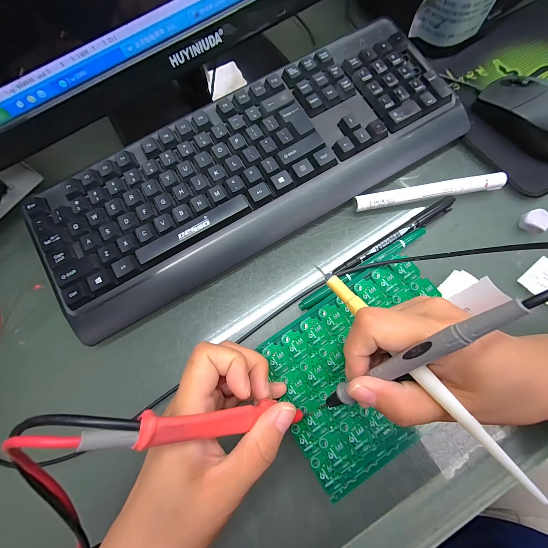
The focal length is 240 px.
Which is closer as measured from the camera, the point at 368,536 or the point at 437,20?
the point at 368,536

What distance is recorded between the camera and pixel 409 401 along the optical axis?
124mm

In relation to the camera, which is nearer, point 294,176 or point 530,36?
point 294,176

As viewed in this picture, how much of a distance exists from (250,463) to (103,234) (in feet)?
0.731

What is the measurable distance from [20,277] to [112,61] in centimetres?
25.4

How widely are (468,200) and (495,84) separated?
0.131 metres

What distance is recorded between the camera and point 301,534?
0.589 ft

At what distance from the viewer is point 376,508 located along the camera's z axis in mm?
181

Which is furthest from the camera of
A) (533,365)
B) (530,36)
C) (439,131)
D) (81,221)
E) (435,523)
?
(530,36)

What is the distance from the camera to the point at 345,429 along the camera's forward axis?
7.10 inches

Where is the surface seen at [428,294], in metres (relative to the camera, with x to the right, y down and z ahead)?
(0.131, 0.017, 0.203)

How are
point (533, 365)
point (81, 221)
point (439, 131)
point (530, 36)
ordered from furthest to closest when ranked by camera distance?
1. point (530, 36)
2. point (439, 131)
3. point (81, 221)
4. point (533, 365)

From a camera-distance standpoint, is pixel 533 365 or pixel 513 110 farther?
pixel 513 110

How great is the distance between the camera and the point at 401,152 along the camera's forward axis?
247 mm

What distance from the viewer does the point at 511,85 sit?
0.243 m

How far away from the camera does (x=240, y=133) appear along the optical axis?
235 mm

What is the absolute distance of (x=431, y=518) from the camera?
177mm

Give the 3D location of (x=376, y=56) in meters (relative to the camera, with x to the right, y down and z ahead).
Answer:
(0.107, -0.228, 0.249)

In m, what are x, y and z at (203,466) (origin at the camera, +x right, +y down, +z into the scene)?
(-0.037, 0.101, 0.124)

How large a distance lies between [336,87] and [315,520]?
386 mm

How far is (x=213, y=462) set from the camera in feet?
0.423

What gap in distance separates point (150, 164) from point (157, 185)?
23 mm

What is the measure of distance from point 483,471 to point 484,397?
0.123 metres
